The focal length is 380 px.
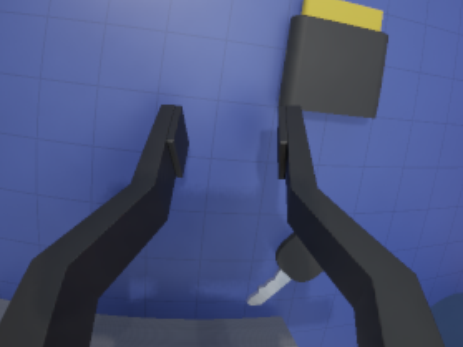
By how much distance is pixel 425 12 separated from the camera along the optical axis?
0.13m

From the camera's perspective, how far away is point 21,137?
118mm

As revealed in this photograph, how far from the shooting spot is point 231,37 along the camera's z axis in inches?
4.75

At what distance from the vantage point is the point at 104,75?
0.384 ft

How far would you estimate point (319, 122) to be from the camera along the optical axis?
5.36 inches

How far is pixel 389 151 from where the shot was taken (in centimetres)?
14.7
